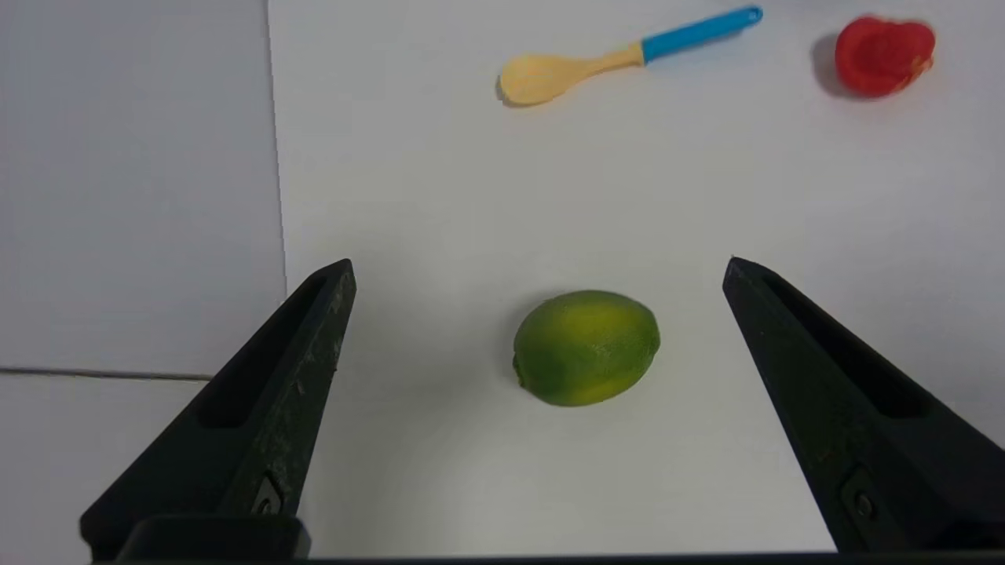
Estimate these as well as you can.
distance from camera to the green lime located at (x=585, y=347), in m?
0.270 metres
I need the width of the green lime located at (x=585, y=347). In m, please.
0.085 metres
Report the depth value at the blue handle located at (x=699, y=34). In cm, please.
33.4 centimetres
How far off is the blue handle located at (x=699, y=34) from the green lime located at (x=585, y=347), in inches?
9.0 inches
